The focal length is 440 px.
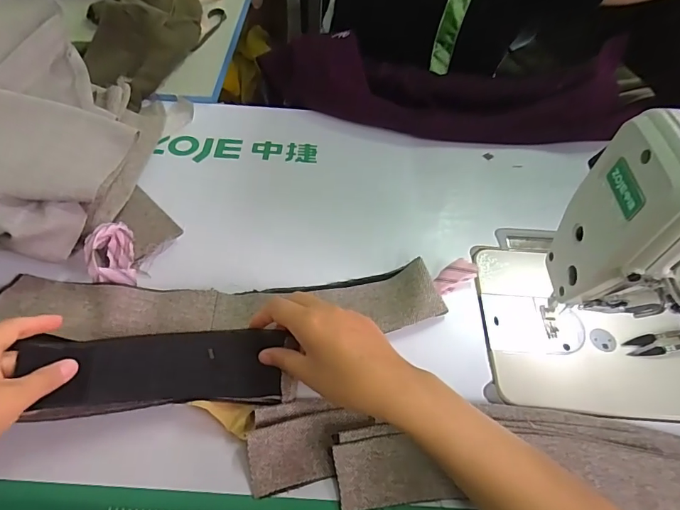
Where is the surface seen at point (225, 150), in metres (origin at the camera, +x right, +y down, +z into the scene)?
(-0.151, -0.138, 0.567)

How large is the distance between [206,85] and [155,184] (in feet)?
0.681

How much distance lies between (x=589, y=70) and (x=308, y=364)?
0.533m

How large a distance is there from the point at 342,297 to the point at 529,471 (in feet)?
0.716

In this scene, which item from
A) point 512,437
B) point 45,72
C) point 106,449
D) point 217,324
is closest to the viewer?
point 512,437

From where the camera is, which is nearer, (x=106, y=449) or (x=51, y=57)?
(x=106, y=449)

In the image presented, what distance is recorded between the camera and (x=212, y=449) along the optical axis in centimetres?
35.6

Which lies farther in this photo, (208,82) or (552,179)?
(208,82)

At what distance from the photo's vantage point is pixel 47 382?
1.041 feet

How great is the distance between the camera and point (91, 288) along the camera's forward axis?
1.376 feet

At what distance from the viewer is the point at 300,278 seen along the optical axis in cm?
46.9

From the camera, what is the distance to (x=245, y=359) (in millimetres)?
386

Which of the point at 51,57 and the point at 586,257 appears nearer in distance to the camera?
the point at 586,257

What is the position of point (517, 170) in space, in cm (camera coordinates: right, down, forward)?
(22.7, -10.9, 57.0)

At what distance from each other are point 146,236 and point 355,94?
333 mm

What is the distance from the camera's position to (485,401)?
0.389 metres

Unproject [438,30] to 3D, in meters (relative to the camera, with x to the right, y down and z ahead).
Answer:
(0.147, -0.340, 0.667)

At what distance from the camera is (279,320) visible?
1.195ft

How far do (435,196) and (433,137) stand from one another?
0.114 meters

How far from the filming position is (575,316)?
0.448 meters

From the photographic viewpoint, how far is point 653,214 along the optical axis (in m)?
0.279

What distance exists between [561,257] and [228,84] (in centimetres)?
116.9

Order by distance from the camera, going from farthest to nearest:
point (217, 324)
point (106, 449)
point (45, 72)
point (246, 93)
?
point (246, 93)
point (45, 72)
point (217, 324)
point (106, 449)
